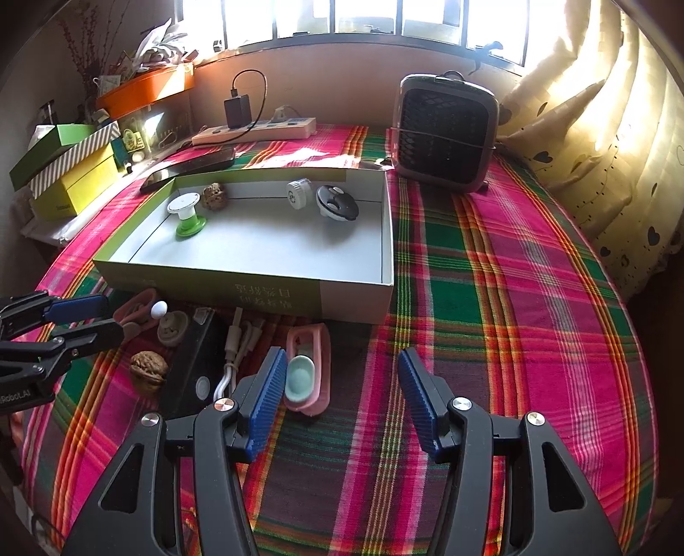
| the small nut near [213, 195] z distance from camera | 228 millimeters |
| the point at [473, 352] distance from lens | 144 millimeters |
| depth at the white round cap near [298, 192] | 220 millimeters |
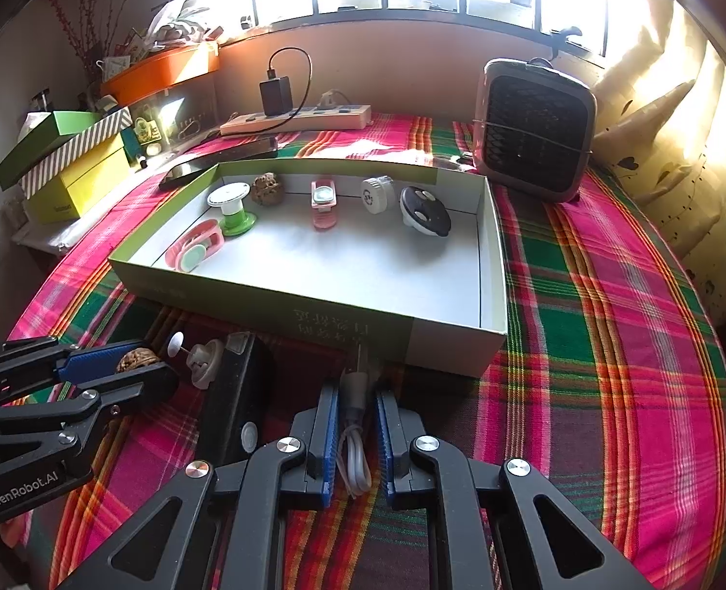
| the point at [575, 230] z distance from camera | 218 millimeters |
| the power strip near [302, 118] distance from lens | 395 millimeters |
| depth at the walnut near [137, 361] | 112 millimeters |
